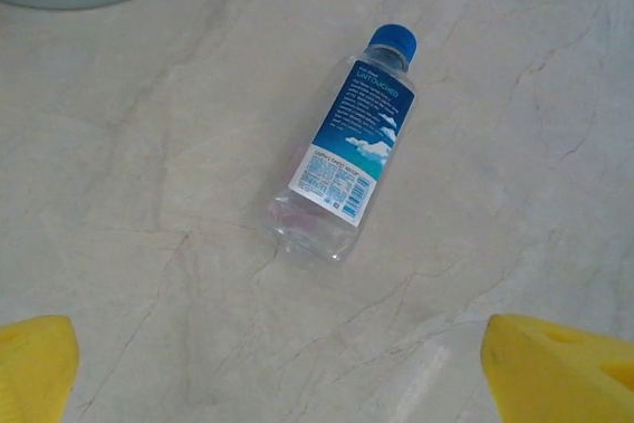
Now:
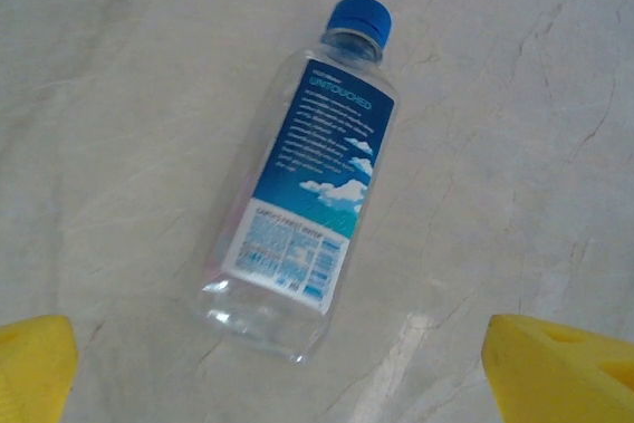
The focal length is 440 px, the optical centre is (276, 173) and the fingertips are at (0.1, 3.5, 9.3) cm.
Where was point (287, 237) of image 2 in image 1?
[334, 171]
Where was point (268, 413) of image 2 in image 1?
[303, 316]
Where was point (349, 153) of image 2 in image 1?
[380, 123]
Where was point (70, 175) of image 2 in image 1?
[175, 130]
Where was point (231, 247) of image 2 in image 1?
[296, 173]
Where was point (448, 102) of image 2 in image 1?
[457, 112]
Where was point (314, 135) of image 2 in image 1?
[357, 108]
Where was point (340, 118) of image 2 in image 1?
[376, 100]
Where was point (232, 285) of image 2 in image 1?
[294, 199]
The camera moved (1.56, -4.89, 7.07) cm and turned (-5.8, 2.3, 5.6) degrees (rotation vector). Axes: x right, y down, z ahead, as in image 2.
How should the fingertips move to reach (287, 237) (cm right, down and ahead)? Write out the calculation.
Same point in image 1: (334, 171)
Lens distortion: small
With the camera's turn undone = (334, 171) rotated by (5.8, -2.3, -5.6) degrees = (314, 122)
Disparity in y = 122 - 237 = -115 px
Pixels from centre = 122 - 173 = -51 px
Depth = (focal length × move down - pixels from centre × move ahead) / disparity = (440 × (-4.89) - (-51) × 7.07) / (-115) = (-2151.6 - (-360.57)) / (-115) = -1791.03 / (-115) = 15.6 cm
Right of the camera = (x - centre x) × depth / focal length = (287 - 276) × 15.6 / 440 = 0.4 cm
Down from the camera = (y - centre y) × depth / focal length = (237 - 173) × 15.6 / 440 = 2.3 cm
From the fingertips = (right, down, depth) - fingertips = (0.4, 2.3, 15.6) - (0.1, 3.5, 9.3) = (0.3, -1.2, 6.3) cm
Would closing now pinch that exact spot? no
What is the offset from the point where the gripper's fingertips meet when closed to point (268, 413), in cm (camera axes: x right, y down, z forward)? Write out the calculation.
Same point in image 1: (303, 316)
Lens distortion: small
With the camera's turn undone = (303, 316) rotated by (5.8, -2.3, -5.6) degrees = (296, 266)
Disparity in y = 266 - 413 = -147 px
Pixels from centre = 266 - 173 = 93 px
Depth = (focal length × move down - pixels from centre × move ahead) / disparity = (440 × (-4.89) - 93 × 7.07) / (-147) = (-2151.6 - 657.51) / (-147) = -2809.11 / (-147) = 19.1 cm
Right of the camera = (x - centre x) × depth / focal length = (268 - 276) × 19.1 / 440 = -0.3 cm
Down from the camera = (y - centre y) × depth / focal length = (413 - 173) × 19.1 / 440 = 10.4 cm
From the fingertips = (right, down, depth) - fingertips = (-0.3, 10.4, 19.1) - (0.1, 3.5, 9.3) = (-0.4, 6.9, 9.8) cm
Would closing now pinch that exact spot? no
